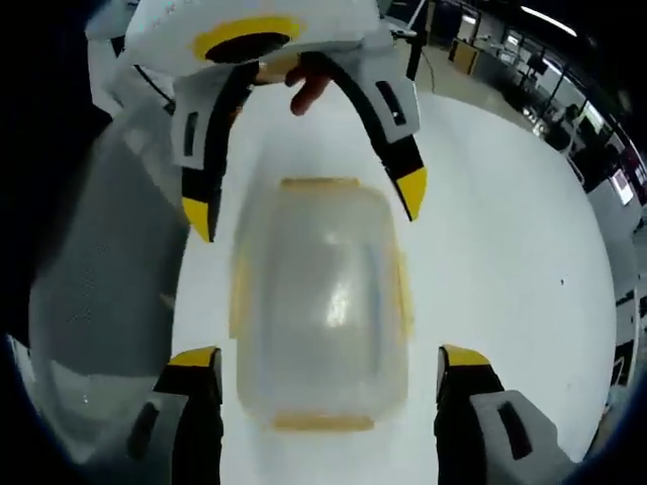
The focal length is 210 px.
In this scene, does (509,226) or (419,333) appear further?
(509,226)

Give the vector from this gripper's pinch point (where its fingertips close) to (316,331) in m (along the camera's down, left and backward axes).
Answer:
(0.022, 0.020, -0.062)

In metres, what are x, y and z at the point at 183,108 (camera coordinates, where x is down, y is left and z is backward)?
(-0.067, 0.068, -0.068)

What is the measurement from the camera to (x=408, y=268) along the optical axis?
0.213 meters

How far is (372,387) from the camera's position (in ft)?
0.550

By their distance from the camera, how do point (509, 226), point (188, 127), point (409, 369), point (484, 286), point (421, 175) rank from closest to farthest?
point (188, 127) → point (421, 175) → point (409, 369) → point (484, 286) → point (509, 226)

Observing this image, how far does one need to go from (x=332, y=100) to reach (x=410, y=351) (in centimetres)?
42.7

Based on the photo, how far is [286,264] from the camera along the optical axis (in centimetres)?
21.6

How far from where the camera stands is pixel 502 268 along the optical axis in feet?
0.694

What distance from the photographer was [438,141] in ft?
0.984

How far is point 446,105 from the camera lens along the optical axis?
0.368 metres

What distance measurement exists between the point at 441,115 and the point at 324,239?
38.7cm

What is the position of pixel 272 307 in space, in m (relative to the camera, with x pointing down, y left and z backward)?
(0.057, 0.052, -0.198)

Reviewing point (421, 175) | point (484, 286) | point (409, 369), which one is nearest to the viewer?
point (421, 175)

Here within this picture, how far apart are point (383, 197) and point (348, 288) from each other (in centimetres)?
12.0

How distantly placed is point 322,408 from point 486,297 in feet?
0.713

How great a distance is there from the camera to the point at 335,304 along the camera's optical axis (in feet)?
0.655

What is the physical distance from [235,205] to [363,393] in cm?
25.3

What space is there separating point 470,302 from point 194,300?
12.08 inches

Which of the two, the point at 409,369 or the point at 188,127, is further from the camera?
the point at 409,369

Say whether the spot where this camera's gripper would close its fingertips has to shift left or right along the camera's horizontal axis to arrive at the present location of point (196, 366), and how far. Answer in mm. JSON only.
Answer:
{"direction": "left", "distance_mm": 69}

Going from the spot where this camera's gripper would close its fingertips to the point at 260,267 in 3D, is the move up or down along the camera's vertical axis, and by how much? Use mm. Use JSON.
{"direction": "up", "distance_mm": 37}

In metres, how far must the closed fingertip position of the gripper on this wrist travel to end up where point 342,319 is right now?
0.068

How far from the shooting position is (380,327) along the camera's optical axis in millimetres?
191

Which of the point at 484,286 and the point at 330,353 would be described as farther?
the point at 484,286

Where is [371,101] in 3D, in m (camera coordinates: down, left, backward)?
(-0.068, -0.021, -0.080)

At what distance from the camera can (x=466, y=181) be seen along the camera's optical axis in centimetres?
26.6
